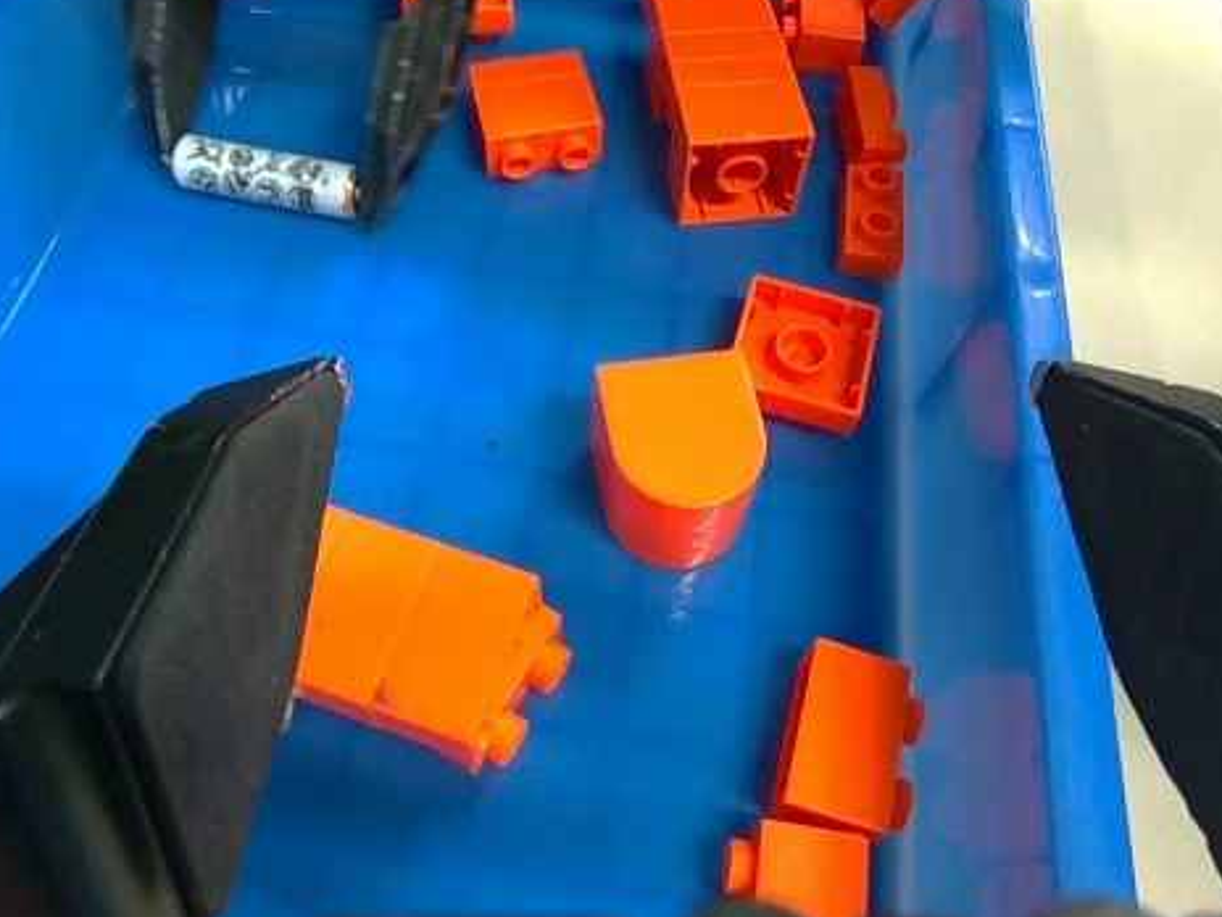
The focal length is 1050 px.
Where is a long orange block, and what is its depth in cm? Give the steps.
Position in the image: (857, 710)
Opposite edges: (836, 829), (869, 655)
Size in the image = √((869 − 836)² + (829 − 655)²) = 177 px
Actual size ≈ 3.0 cm
Distance from the camera = focal length × actual size / size in the image = 1050 × 3.0 / 177 = 17.8 cm
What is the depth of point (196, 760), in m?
0.066
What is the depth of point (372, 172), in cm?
24.1
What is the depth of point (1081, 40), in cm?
31.3
